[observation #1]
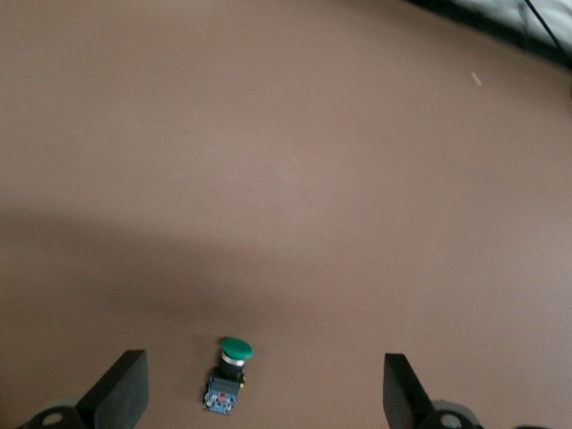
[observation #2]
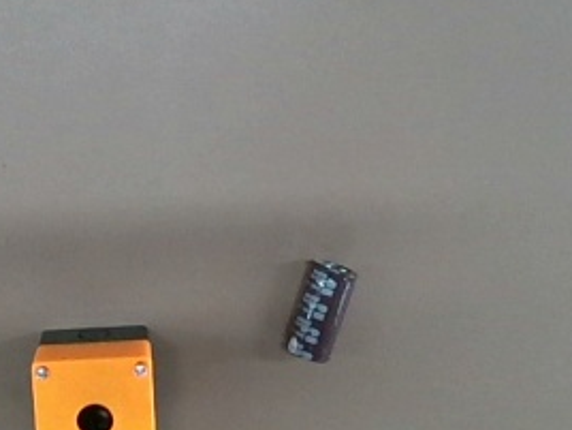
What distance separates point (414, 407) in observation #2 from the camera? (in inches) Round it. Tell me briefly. Roughly 23 in from the viewpoint.
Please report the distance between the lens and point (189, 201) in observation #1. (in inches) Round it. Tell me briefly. 18 in, roughly.
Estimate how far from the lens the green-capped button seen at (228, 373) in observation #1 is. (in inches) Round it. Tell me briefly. 18 in.
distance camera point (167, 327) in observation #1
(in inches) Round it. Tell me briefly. It's roughly 18 in from the lens.
